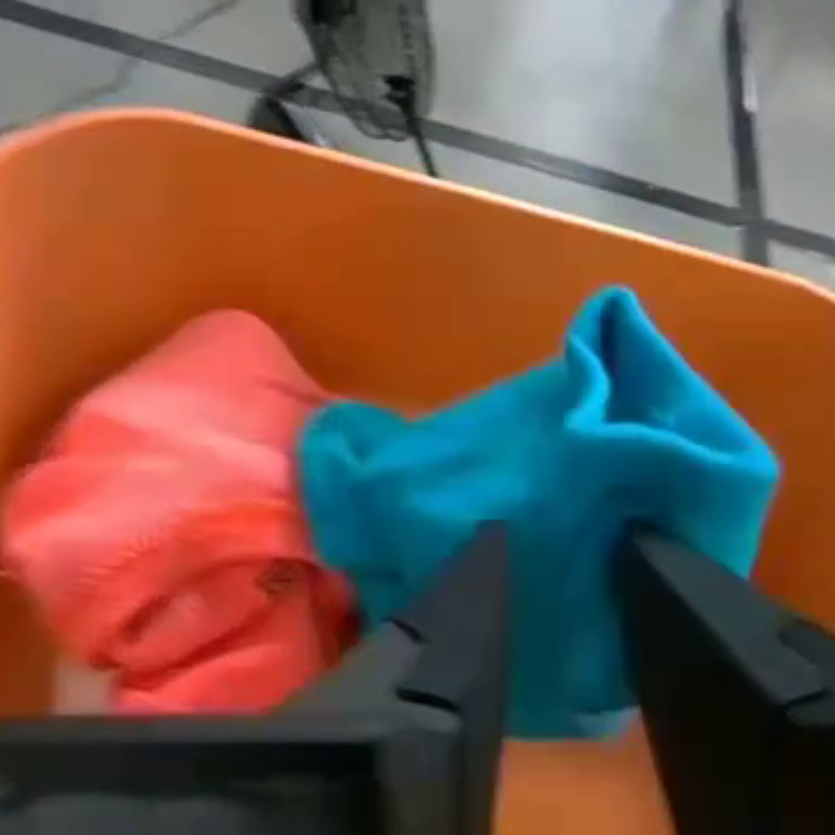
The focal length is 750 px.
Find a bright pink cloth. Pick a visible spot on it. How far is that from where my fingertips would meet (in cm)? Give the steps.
Where the fingertips would meet: at (575, 548), depth ≈ 10.9 cm
Bright pink cloth: at (161, 546), depth ≈ 14.2 cm
Ahead = object depth - fingertip depth = 14.2 - 10.9 = 3.3 cm
Right of the fingertips ≈ -7.5 cm
Down from the fingertips ≈ 0.5 cm
Distance = √(ahead² + right² + down²) = √(3.3² + (-7.5)² + 0.5²) = 8.2 cm
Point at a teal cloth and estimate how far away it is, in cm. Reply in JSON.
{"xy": [548, 523], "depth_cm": 10.3}
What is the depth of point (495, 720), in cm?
7.8
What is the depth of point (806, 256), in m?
1.742
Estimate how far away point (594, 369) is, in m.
0.107
